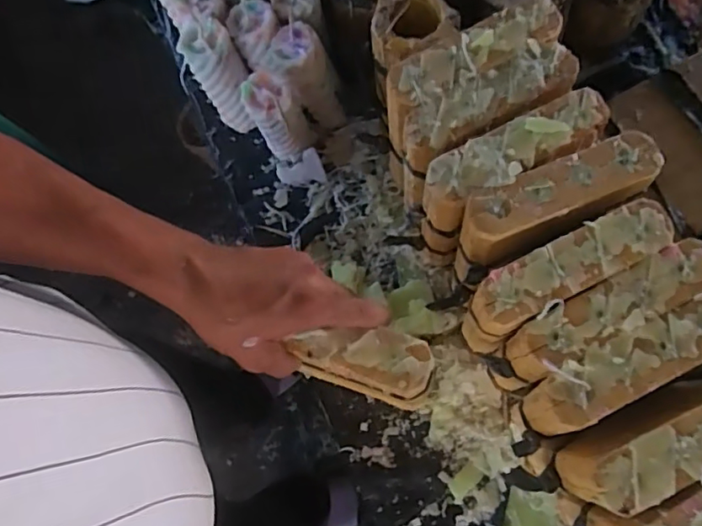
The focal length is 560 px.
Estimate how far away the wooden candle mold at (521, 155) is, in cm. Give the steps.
Endpoints: (423, 211), (599, 95)
Actual span ~ 18.8 cm
Span in pixels = sqrt((599 - 423)**2 + (211 - 95)**2) = 211 px
Distance = focal length * actual span / span in pixels = 560 * 18.8 / 211 = 49.9 cm
